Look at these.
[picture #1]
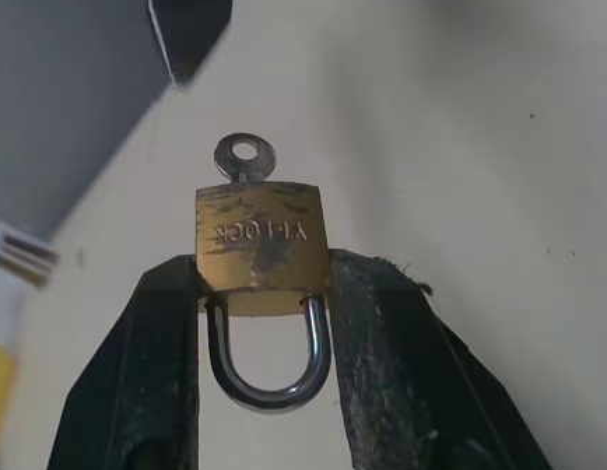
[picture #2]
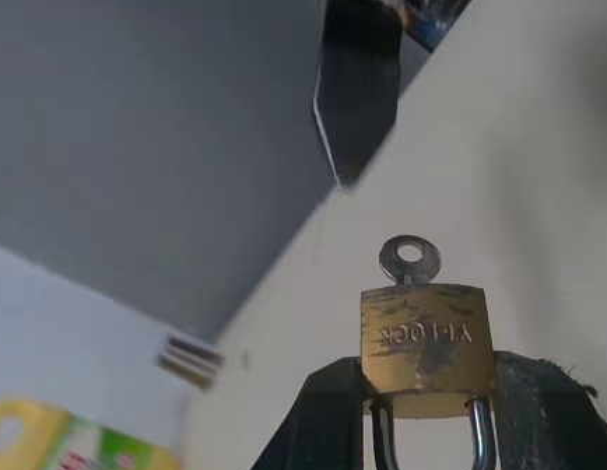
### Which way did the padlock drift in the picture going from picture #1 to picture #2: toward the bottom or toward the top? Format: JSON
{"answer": "toward the bottom"}

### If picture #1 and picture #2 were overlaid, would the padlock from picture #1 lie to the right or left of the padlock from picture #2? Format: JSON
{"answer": "left"}

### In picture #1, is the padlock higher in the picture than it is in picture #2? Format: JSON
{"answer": "yes"}

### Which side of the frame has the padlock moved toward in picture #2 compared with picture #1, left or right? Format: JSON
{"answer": "right"}

